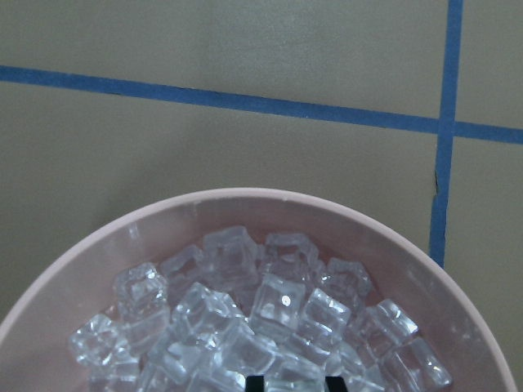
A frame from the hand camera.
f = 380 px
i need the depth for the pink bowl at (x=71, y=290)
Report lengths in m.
0.152
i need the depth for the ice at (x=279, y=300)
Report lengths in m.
0.176
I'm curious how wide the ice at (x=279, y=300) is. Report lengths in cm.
2.1
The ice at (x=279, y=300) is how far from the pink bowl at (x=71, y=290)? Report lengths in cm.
8.8
